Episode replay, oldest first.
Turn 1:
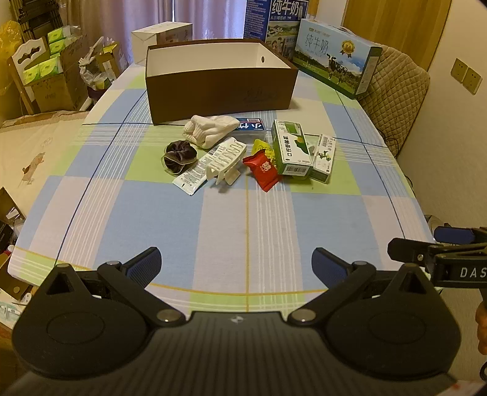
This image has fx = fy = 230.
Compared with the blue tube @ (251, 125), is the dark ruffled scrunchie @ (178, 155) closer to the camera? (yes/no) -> yes
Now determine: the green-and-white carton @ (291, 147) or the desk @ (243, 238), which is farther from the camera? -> the green-and-white carton
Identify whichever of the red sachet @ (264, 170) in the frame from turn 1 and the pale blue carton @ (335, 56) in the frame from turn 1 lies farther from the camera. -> the pale blue carton
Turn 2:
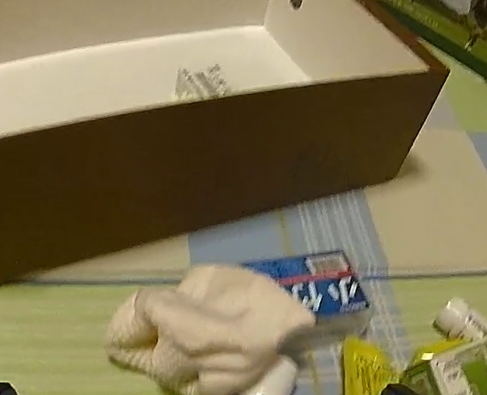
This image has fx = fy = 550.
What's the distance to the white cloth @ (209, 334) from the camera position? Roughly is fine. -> 0.26 m
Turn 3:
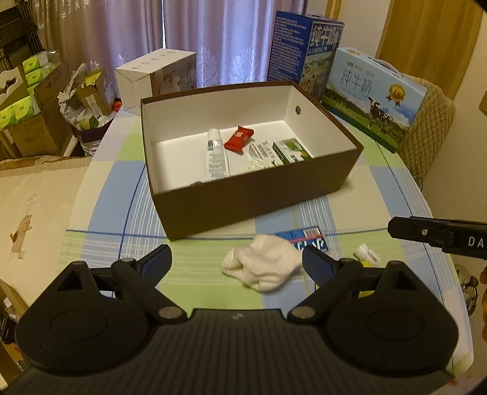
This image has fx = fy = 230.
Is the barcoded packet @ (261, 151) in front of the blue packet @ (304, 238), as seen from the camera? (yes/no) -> no
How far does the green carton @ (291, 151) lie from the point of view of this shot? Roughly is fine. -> 0.44 m
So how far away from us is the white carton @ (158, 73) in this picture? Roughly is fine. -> 0.44 m
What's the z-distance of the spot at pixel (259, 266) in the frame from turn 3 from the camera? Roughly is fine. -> 0.26 m
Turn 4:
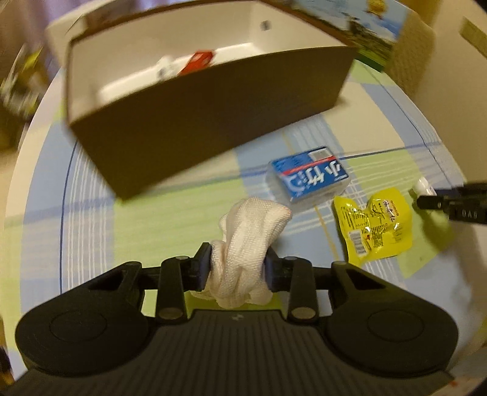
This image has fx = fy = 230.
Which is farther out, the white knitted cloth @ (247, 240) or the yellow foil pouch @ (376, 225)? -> the yellow foil pouch
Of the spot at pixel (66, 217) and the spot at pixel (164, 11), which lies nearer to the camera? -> the spot at pixel (66, 217)
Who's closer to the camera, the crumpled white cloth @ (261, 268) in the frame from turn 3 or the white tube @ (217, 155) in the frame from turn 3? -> the crumpled white cloth
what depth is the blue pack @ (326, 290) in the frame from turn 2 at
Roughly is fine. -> 0.33 m
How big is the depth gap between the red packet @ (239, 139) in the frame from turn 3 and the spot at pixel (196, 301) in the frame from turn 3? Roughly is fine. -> 0.18 m
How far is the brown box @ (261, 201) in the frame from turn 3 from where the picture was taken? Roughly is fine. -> 0.34 m
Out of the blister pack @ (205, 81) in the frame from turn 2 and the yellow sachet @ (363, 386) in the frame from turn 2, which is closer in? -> the yellow sachet
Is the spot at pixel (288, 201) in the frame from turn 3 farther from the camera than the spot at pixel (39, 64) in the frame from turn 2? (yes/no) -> no
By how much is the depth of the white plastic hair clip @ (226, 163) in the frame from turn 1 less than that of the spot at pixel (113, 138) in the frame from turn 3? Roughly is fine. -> 0.12 m
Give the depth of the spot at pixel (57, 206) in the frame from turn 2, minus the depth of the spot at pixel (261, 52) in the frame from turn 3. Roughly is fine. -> -0.95 m
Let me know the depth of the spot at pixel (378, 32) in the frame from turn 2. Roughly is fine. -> 0.43 m
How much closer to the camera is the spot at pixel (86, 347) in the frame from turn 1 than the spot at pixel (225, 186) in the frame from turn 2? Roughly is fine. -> 0.32 m
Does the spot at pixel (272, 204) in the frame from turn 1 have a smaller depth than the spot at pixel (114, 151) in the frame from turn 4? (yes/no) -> no
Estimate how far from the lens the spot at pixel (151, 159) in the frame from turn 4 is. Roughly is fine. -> 0.20 m
